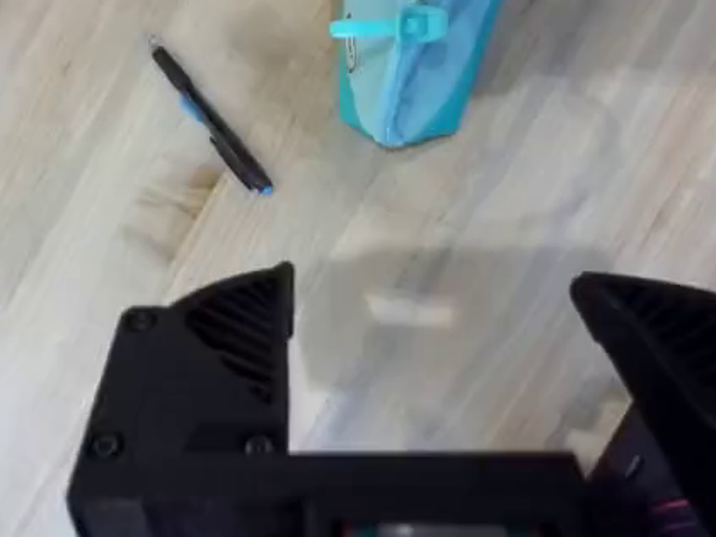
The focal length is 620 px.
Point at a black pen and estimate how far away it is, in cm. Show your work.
Location: (208, 116)
Edge pixels: (151, 48), (265, 193)
Span in the image = √((265 - 151)² + (193 - 48)²) = 184 px
Physical span ≈ 13.3 cm
Distance from the camera = focal length × physical span / span in the image = 620 × 13.3 / 184 = 44.8 cm
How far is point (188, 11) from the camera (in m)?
0.442
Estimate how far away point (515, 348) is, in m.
0.378
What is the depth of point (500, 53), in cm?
39.7
